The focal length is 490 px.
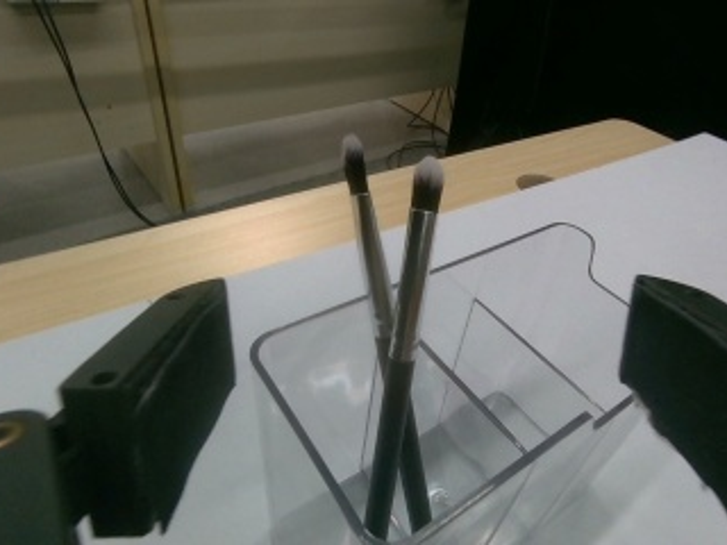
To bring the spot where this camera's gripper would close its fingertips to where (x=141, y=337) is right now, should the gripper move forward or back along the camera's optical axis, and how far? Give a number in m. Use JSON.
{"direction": "back", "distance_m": 0.038}

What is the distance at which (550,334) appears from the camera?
0.192 m

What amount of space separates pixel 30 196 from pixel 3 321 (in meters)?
1.465

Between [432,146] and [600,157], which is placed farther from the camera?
[432,146]

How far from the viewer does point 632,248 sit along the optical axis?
351 millimetres

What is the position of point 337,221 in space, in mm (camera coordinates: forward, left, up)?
(384, 20, 40)

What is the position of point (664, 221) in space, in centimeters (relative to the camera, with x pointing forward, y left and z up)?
(38.5, -24.1, 4.1)

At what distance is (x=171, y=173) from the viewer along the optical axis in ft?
4.532

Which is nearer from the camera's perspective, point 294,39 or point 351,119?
point 294,39

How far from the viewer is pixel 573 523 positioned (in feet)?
0.639

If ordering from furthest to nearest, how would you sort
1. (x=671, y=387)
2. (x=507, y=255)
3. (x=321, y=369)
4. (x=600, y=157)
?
(x=600, y=157) → (x=507, y=255) → (x=321, y=369) → (x=671, y=387)

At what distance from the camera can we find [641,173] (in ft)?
1.468

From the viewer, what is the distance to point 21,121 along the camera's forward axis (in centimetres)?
109.6

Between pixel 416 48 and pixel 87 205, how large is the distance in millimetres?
1146

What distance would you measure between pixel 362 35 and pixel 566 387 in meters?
1.535

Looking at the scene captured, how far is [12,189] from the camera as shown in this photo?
4.948 ft

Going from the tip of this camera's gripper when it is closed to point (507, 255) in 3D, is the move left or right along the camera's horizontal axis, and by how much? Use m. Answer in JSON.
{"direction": "right", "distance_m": 0.037}

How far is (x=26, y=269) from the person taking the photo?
316 millimetres

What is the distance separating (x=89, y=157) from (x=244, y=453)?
1.767 metres

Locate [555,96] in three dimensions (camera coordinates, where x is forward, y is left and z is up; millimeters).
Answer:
(1330, -528, 483)

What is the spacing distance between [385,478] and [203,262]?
241 mm

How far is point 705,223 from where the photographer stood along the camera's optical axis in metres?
0.387

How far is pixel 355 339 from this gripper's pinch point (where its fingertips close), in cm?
3.7

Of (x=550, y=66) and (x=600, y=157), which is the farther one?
(x=550, y=66)

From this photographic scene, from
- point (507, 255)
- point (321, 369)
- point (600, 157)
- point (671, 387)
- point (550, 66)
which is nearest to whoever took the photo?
point (671, 387)

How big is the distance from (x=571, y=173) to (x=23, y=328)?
0.463 meters

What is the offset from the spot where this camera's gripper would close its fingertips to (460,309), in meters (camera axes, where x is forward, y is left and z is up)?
(0.056, -0.020, -0.005)
